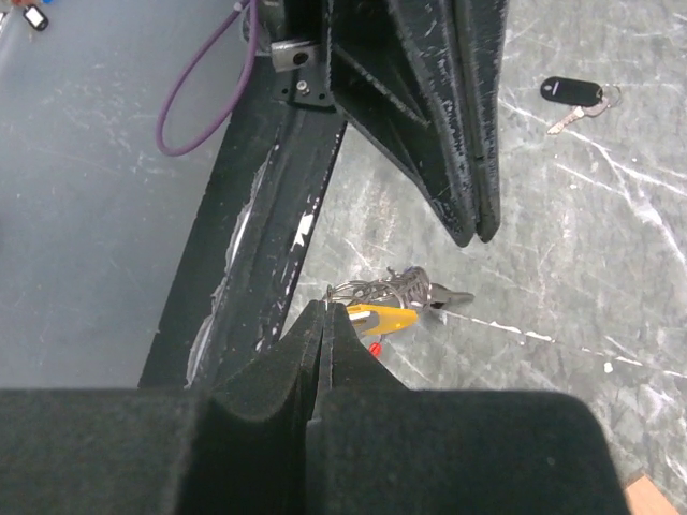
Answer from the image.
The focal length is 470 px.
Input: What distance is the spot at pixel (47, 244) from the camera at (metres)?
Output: 0.501 m.
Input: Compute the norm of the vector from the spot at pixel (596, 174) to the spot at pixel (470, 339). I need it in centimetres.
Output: 16.8 cm.
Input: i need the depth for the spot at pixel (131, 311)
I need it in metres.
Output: 0.453 m.
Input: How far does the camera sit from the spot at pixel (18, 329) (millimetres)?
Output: 486 mm.
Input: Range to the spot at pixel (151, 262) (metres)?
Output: 0.458 m.
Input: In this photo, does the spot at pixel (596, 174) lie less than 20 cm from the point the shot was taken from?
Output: No.
